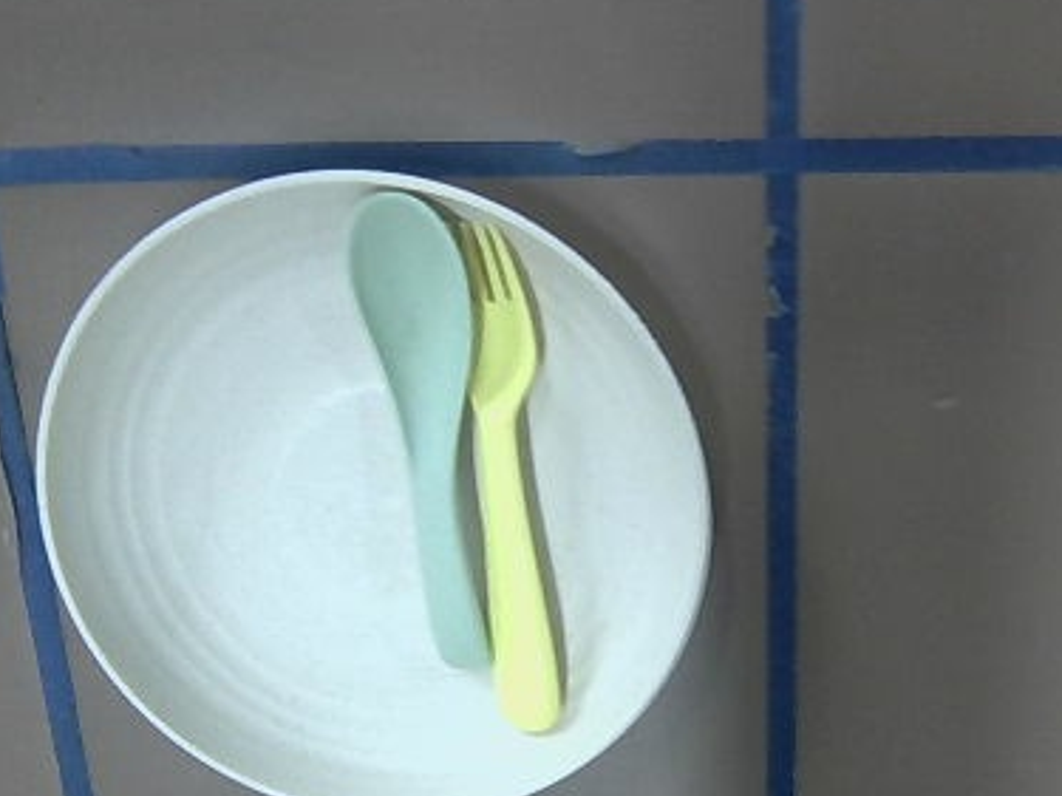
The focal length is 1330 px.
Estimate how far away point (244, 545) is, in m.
0.42
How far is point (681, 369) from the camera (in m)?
0.41
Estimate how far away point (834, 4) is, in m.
0.37
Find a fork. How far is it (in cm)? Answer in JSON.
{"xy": [531, 689], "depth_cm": 42.1}
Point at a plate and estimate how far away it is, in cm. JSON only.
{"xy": [222, 463], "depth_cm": 41.4}
